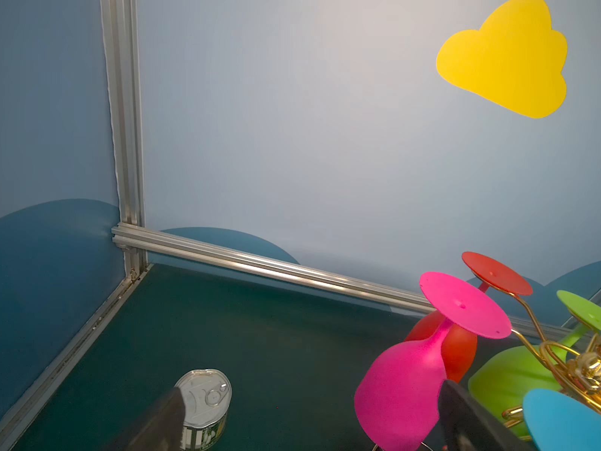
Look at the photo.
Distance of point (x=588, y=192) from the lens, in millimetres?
Around 527mm.
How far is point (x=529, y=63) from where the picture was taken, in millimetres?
Around 432mm.
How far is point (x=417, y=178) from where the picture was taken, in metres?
Around 0.513m.
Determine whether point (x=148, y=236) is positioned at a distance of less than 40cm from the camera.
No.
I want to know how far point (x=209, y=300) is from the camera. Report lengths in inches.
Around 20.0in.
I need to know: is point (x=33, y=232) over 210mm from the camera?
Yes.
